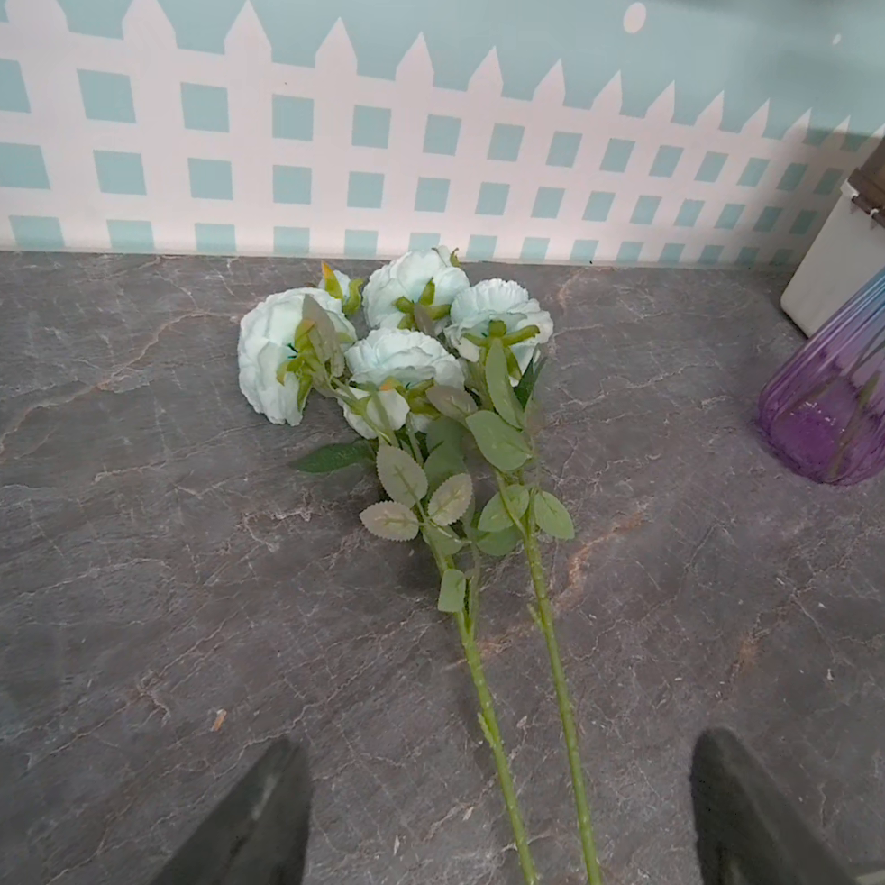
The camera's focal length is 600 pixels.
<question>After flipping this image so left swaps with right, is the vase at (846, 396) on the right or left?</question>
<answer>left</answer>
<question>Would shifting the gripper slightly leftward, as seen by the camera, bring it nearer to the vase?</question>
<answer>no</answer>
